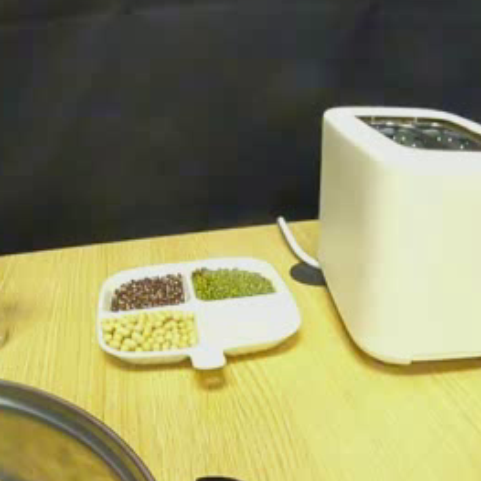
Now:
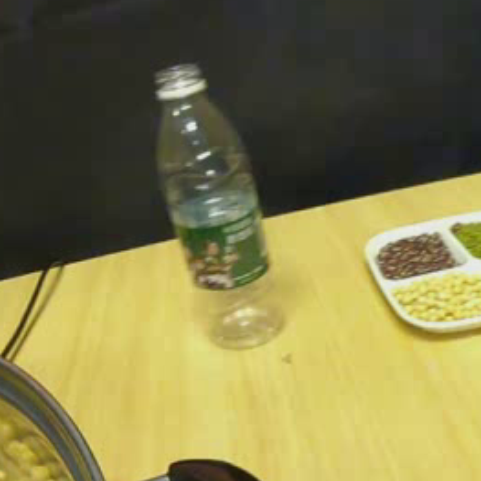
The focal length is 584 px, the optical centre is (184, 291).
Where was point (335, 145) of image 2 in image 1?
[126, 185]
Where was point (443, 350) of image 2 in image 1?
[131, 378]
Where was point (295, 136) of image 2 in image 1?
[94, 176]
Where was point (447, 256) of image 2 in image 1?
[177, 296]
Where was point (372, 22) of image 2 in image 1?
[178, 69]
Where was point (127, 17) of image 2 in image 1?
out of view
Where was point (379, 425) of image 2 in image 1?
hidden
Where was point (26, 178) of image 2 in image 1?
out of view
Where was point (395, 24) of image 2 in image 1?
[203, 73]
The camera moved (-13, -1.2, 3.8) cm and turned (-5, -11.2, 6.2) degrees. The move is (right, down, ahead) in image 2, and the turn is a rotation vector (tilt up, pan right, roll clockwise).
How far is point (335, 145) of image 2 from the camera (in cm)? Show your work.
In image 1: (126, 185)
Lens distortion: too large to triangulate
Estimated depth ≈ 65.3 cm
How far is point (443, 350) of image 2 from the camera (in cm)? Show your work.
In image 1: (131, 378)
Lens distortion: too large to triangulate
Estimated depth ≈ 36.5 cm
